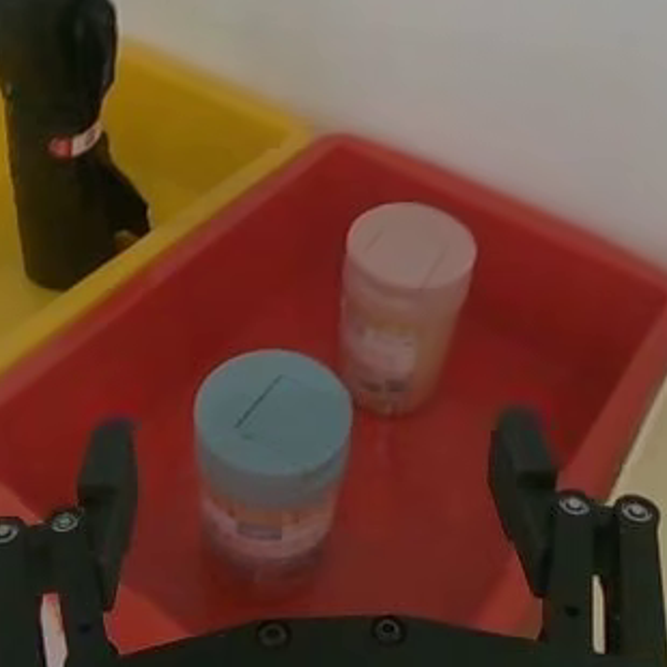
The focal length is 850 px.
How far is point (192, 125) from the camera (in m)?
0.45
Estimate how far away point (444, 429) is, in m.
0.36
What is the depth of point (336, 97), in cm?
42.9
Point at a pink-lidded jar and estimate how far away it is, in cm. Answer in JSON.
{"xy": [412, 257], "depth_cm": 32.3}
